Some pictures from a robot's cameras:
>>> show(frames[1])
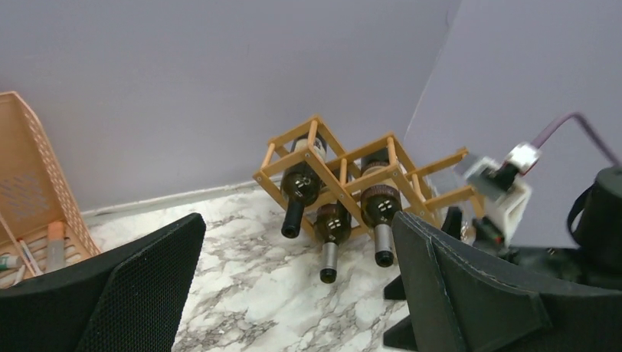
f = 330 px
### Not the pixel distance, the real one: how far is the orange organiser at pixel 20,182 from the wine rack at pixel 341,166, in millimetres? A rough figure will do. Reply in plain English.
In the real scene, the orange organiser at pixel 20,182 and the wine rack at pixel 341,166 are separated by 548 mm, point to point.

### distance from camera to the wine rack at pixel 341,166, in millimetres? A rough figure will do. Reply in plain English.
The wine rack at pixel 341,166 is at a depth of 677 mm.

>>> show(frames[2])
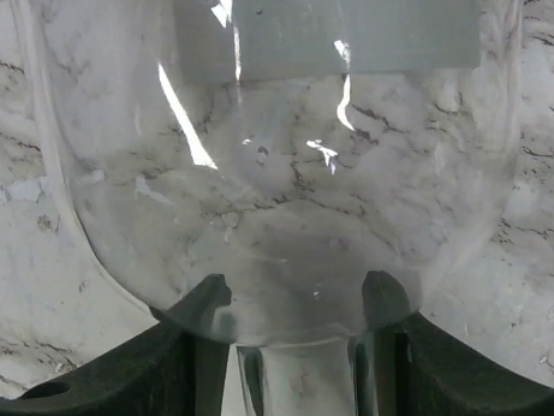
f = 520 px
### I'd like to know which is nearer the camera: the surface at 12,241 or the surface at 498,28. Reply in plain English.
In the depth comparison of the surface at 12,241 and the surface at 498,28, the closer one is the surface at 498,28.

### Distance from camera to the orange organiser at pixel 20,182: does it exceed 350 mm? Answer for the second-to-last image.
Yes.

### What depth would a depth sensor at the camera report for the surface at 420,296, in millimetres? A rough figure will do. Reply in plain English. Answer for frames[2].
The surface at 420,296 is at a depth of 158 mm.

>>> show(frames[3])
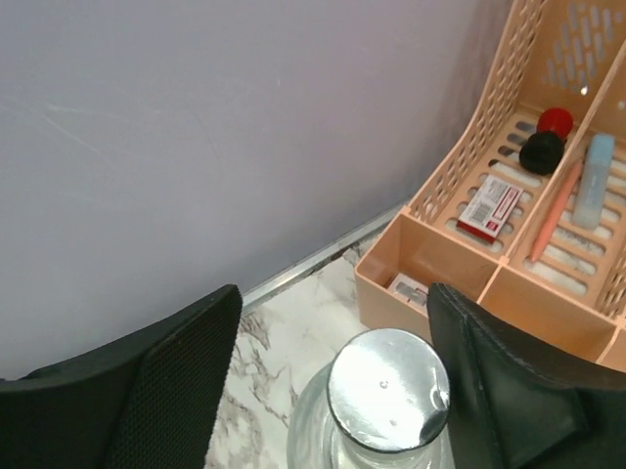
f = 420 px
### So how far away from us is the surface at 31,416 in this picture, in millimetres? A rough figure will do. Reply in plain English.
The depth of the surface at 31,416 is 56 mm.

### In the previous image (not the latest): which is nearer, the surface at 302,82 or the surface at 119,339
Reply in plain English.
Depth-wise, of the surface at 302,82 and the surface at 119,339, the nearer is the surface at 302,82.

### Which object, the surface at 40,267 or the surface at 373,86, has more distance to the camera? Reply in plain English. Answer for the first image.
Of the surface at 40,267 and the surface at 373,86, the more distant from the viewpoint is the surface at 373,86.

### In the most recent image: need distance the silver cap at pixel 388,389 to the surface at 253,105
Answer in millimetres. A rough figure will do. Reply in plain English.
A straight line from the silver cap at pixel 388,389 to the surface at 253,105 would be 235 mm long.

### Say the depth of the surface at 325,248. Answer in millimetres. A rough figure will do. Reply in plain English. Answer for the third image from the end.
Relative to the camera, the surface at 325,248 sits at a depth of 589 mm.

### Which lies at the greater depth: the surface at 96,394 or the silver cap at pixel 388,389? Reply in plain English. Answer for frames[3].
Between the surface at 96,394 and the silver cap at pixel 388,389, the object deeper in the scene is the silver cap at pixel 388,389.

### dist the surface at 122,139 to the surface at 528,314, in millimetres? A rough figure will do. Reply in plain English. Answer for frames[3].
Going straight from the surface at 122,139 to the surface at 528,314 covers 293 mm.

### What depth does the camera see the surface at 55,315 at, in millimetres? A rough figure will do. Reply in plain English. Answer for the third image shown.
The surface at 55,315 sits 331 mm from the camera.

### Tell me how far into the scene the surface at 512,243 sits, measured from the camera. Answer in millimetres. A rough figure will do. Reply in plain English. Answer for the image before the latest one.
The distance between the lens and the surface at 512,243 is 147 mm.

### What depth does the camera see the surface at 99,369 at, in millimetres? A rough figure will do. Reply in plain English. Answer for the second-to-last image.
The camera sees the surface at 99,369 at a depth of 86 mm.

